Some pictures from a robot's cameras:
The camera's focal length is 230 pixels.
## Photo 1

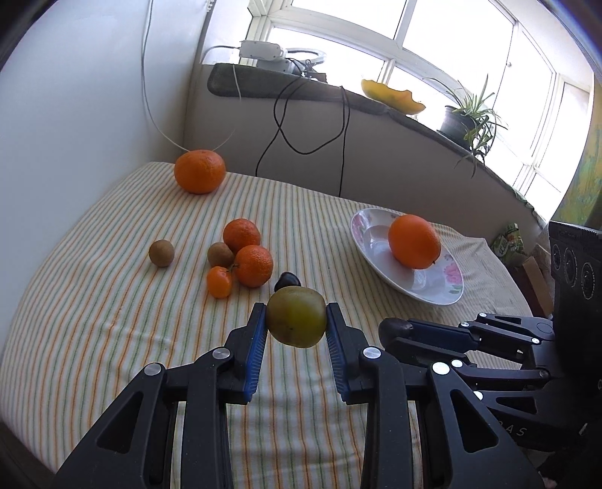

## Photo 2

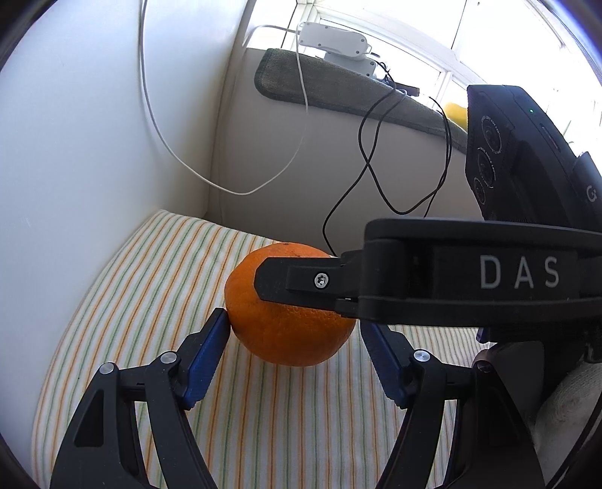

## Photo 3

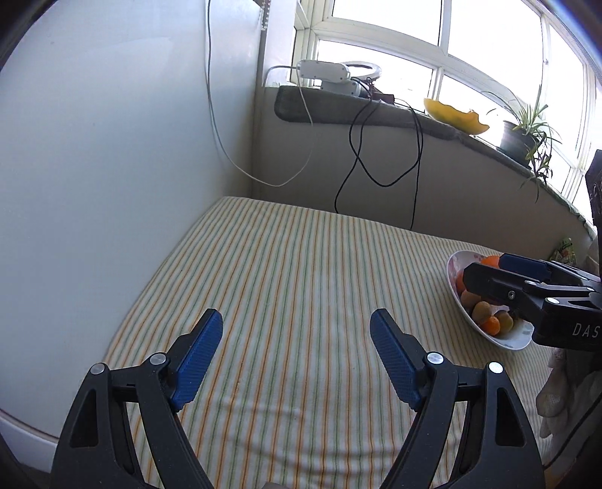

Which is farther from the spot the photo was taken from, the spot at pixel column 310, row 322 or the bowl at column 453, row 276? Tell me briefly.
Farther: the bowl at column 453, row 276
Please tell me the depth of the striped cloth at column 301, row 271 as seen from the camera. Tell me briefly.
About 26.3 cm.
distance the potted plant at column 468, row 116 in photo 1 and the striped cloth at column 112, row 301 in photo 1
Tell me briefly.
Roughly 80.0 cm.
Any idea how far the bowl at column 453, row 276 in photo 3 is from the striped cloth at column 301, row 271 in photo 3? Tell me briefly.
About 20.0 cm, straight-line.
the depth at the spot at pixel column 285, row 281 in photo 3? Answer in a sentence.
Its depth is about 24.8 cm.
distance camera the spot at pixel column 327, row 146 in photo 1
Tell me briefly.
About 50.7 cm from the camera.
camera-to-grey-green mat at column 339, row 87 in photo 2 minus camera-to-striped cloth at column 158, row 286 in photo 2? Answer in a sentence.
Depth difference is 11.8 cm.
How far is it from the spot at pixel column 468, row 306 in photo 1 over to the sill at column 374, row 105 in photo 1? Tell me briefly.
approx 45.8 cm
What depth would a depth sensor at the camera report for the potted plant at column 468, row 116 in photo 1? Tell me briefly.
Estimated at 42.3 cm.
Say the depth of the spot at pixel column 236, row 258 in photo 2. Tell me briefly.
Estimated at 19.1 cm.
